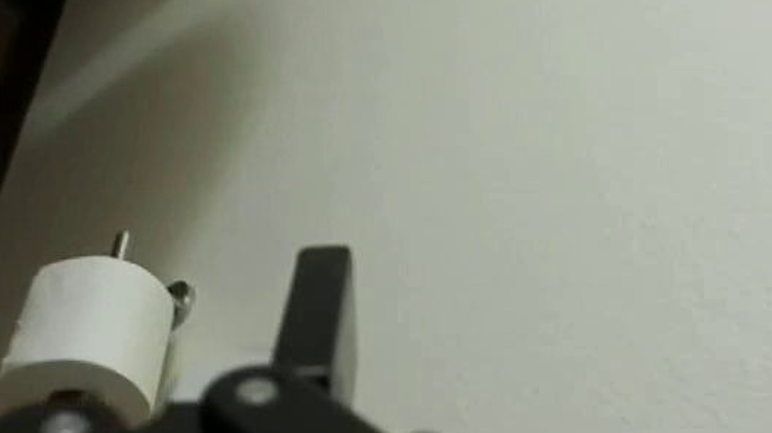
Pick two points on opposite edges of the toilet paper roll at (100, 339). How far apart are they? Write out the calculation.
Actual size ≈ 11.6 cm
Edges: (16, 328), (166, 348)
Apparent size = √((166 - 16)² + (348 - 328)²) = 151 px
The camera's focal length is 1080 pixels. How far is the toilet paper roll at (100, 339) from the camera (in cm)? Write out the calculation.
Distance = focal length × actual size / apparent size = 1080 × 11.6 / 151 = 83.0 cm
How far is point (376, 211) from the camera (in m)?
0.891
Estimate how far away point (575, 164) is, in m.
0.771
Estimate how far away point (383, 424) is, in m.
0.744
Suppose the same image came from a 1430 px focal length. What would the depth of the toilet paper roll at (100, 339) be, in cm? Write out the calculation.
Distance = focal length × actual size / apparent size = 1430 × 11.6 / 151 = 109.9 cm
